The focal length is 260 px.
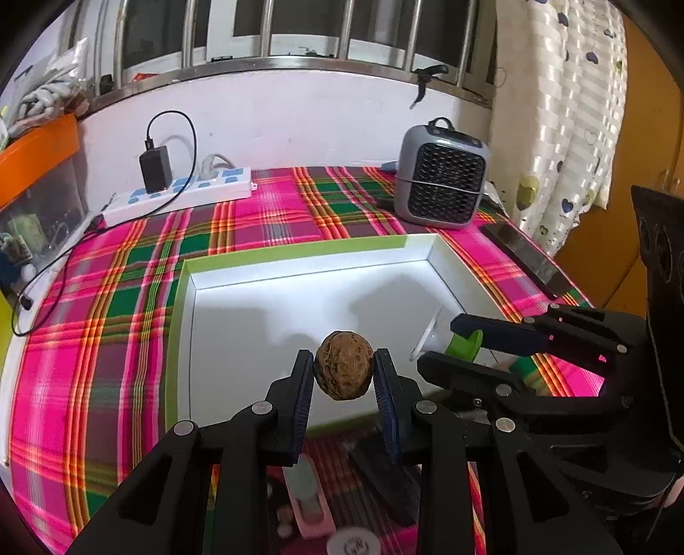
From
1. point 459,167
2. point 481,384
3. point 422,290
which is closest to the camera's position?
point 481,384

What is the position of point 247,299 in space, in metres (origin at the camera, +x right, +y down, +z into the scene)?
(-0.078, 0.008, 0.209)

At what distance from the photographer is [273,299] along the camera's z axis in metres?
0.212

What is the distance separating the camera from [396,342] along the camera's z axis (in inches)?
7.67

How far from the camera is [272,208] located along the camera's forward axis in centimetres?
32.5

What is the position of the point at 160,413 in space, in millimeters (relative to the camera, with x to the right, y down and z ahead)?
(-121, 83, 130)

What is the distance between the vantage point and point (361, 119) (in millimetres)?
422

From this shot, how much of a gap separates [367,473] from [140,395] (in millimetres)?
160

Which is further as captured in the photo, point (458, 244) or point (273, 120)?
point (273, 120)

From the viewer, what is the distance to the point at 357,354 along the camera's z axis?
107mm

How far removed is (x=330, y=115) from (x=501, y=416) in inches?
19.40

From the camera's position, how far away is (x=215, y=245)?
25.9 cm

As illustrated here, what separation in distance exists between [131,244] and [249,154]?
10.22 inches

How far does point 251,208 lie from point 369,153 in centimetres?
28.1

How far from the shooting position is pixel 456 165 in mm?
265

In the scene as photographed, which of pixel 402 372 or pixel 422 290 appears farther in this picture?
pixel 422 290

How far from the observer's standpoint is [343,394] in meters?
0.103

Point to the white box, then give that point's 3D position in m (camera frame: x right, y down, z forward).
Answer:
(299, 267), at (-0.037, -0.019, 0.227)
